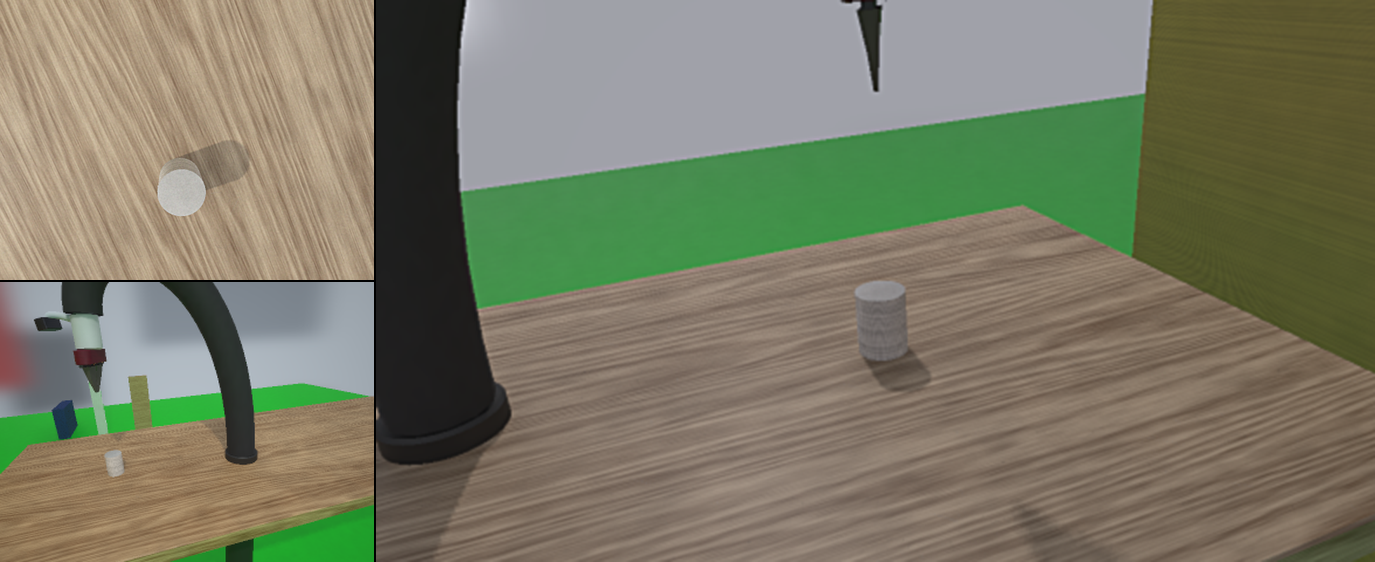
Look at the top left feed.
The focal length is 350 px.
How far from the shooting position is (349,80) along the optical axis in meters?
0.357

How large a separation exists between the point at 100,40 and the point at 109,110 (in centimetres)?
6.9

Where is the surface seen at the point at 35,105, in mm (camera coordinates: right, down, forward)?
(-150, -35, 345)

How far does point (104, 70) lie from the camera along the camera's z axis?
344 millimetres

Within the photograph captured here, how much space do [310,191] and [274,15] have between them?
18.3 cm

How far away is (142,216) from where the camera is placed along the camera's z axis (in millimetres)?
365

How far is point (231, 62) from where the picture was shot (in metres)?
0.348

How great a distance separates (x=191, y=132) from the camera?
0.356m

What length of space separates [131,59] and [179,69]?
4.8cm

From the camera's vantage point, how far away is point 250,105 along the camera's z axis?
35.5 cm

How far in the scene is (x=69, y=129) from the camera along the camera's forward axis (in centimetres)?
34.9

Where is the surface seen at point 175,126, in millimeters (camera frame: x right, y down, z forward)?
(-12, -13, 354)

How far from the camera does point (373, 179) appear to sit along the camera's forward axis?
1.219 feet

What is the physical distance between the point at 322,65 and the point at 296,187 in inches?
5.00

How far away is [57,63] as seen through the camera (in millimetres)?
340

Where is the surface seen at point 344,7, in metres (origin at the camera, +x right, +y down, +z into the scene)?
(0.154, -0.131, 0.347)
